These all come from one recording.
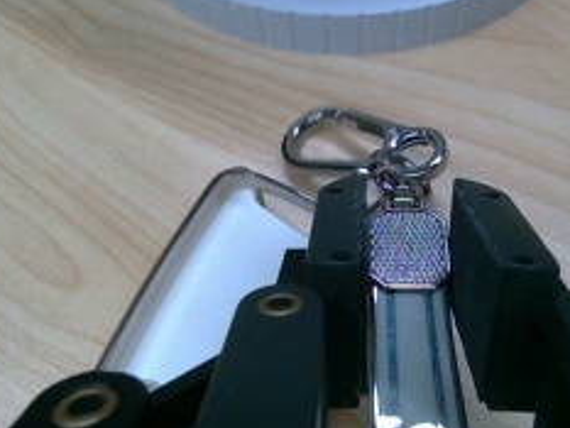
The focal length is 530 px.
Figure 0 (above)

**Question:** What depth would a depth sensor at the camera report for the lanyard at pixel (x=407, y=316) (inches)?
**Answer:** Approx. 3.5 inches

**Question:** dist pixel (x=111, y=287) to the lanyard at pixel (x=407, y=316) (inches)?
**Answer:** Approx. 3.1 inches

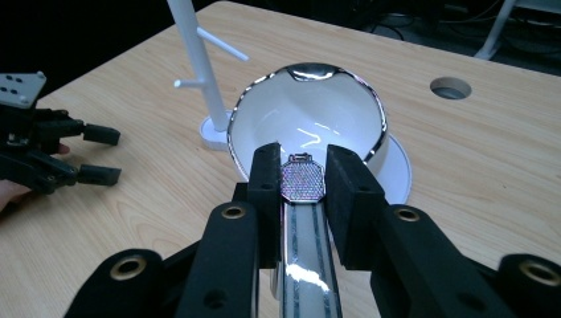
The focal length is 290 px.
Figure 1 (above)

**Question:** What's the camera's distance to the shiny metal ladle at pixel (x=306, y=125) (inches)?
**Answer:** Approx. 11.8 inches

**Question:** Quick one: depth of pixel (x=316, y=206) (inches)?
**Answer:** Approx. 3.8 inches

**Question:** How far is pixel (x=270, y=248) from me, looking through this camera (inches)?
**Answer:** Approx. 3.2 inches

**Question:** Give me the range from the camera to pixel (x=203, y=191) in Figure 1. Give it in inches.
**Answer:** Approx. 12.5 inches

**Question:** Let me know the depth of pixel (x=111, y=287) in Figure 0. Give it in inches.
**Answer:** Approx. 5.3 inches

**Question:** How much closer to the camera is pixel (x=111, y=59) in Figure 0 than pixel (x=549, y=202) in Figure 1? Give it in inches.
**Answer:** 3.5 inches

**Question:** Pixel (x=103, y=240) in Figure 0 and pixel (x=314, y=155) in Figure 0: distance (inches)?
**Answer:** Approx. 2.3 inches

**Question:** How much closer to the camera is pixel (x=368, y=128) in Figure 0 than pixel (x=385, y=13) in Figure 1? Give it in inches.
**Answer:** 63.8 inches

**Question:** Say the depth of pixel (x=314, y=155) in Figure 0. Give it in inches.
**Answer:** Approx. 5.8 inches

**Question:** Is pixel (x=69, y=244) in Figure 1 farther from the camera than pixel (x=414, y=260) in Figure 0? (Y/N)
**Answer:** Y

